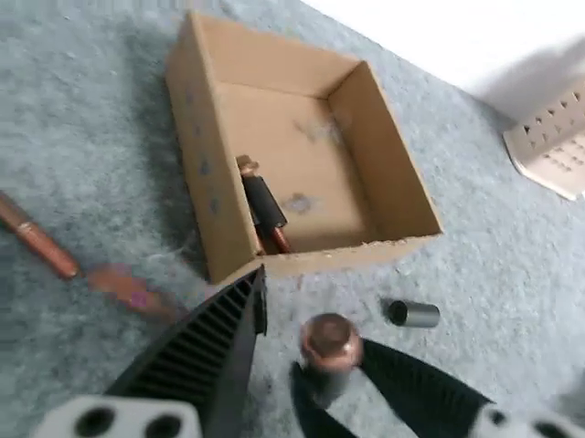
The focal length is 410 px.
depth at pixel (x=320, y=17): 0.441 m
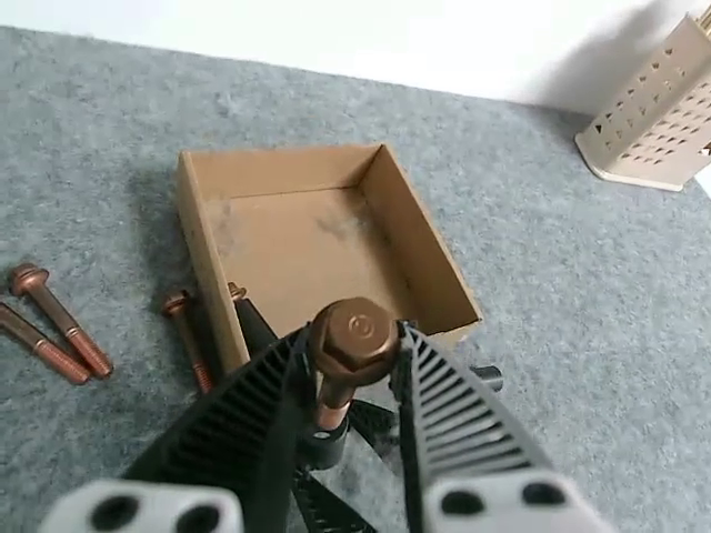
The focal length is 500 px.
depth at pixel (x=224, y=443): 0.092 m
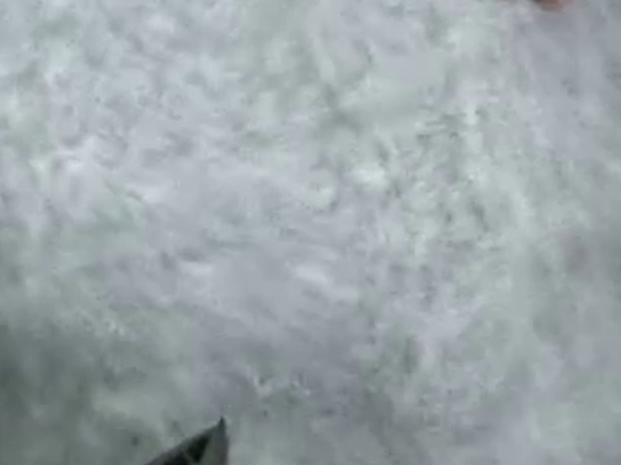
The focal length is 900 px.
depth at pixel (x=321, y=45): 0.193 m
